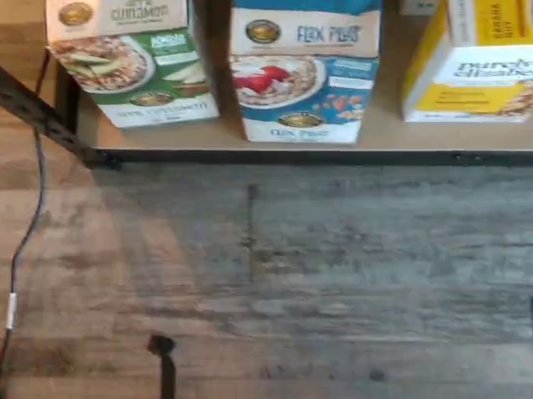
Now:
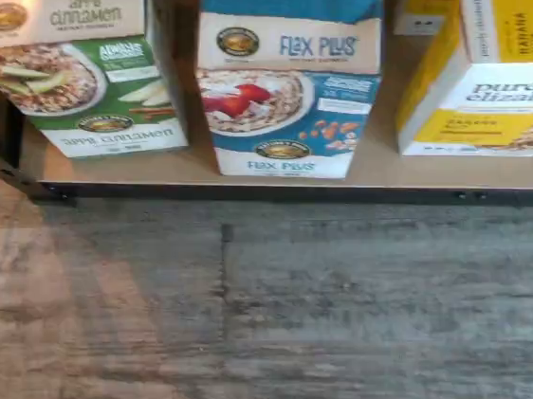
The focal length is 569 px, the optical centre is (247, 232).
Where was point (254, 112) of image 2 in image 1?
[276, 88]
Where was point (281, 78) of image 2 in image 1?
[297, 61]
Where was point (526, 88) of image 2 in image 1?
[503, 66]
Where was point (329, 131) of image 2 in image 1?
[339, 103]
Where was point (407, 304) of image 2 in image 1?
[410, 252]
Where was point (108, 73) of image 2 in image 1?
[156, 58]
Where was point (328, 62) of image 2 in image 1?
[336, 47]
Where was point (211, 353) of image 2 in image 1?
[240, 295]
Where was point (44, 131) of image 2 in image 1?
[100, 105]
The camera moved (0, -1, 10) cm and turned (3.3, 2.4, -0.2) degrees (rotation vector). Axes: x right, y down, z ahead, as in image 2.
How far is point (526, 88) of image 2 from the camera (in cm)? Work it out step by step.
Match in image 1: (503, 66)
Lens distortion: small
Corrected for the turn = (503, 66) rotated by (-3.3, -2.4, 0.2) degrees = (472, 104)
Parallax in x = 472 - 526 = -54 px
Pixels from centre = 472 - 247 = 225 px
Depth = (focal length × move right - pixels from centre × move ahead) / parallax = (569 × 0 - 225 × 10) / (-54) = (0 - 2250) / (-54) = -2250 / (-54) = 41.7 cm
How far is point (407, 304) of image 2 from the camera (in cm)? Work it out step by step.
Match in image 1: (410, 252)
Lens distortion: small
Corrected for the turn = (410, 252) rotated by (-3.3, -2.4, 0.2) degrees = (385, 285)
Parallax in x = 385 - 407 = -22 px
Pixels from centre = 385 - 247 = 138 px
Depth = (focal length × move right - pixels from centre × move ahead) / parallax = (569 × 0 - 138 × 10) / (-22) = (0 - 1380) / (-22) = -1380 / (-22) = 62.7 cm
